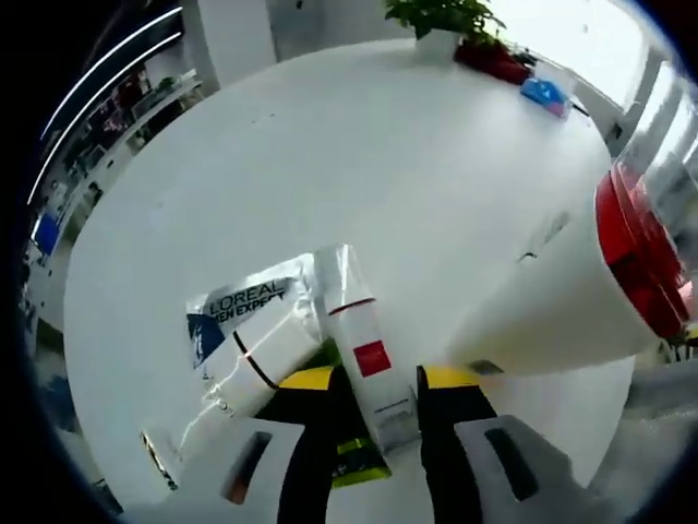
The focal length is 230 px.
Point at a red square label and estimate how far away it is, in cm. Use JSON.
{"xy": [371, 358], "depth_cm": 10.8}
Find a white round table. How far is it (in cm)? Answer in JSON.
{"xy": [360, 153], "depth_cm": 22.6}
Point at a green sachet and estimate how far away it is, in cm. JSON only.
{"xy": [360, 461], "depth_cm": 10.1}
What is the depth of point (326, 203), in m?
0.192
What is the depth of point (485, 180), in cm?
20.5
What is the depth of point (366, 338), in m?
0.112
